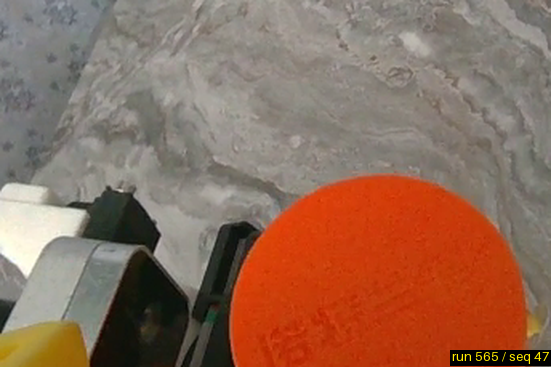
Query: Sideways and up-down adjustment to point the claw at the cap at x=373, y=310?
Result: right 0.7 cm, up 0.2 cm
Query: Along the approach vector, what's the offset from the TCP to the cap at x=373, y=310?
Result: approximately 0.5 cm
